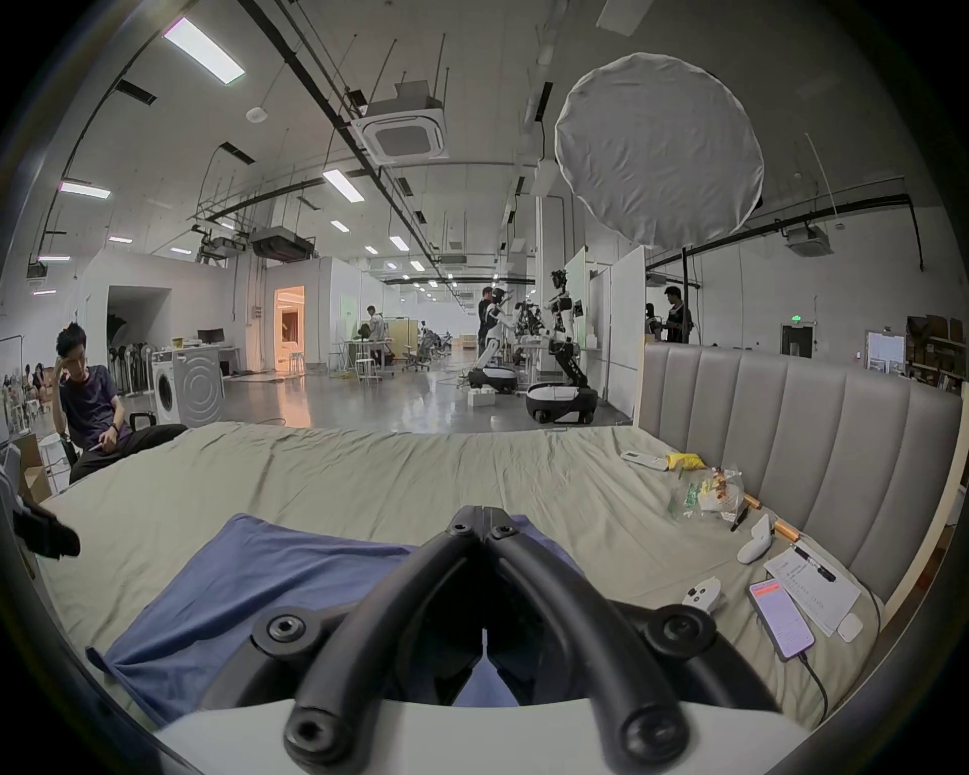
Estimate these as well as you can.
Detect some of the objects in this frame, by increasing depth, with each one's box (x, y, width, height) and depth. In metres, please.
clear plastic snack bag: [696, 467, 48, 56]; 0.442 m
yellow packet: [666, 453, 40, 17]; 0.658 m
white remote control: [621, 451, 47, 20]; 0.717 m
black white mobile robot: [526, 269, 72, 155]; 2.637 m
black white mobile robot: [467, 288, 51, 106]; 4.076 m
ceiling air conditioner: [250, 226, 64, 37]; 5.024 m

